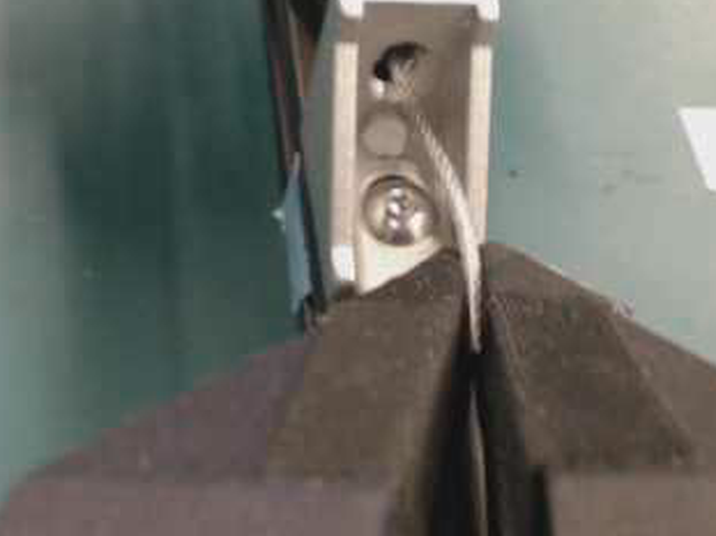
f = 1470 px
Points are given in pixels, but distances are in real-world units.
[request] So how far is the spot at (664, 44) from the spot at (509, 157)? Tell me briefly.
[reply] Straight line: 4.3 cm.
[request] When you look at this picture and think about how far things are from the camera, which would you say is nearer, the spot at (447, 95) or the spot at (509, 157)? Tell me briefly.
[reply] The spot at (447, 95), by the look of it.
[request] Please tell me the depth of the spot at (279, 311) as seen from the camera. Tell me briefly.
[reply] Somewhere near 21.4 cm.
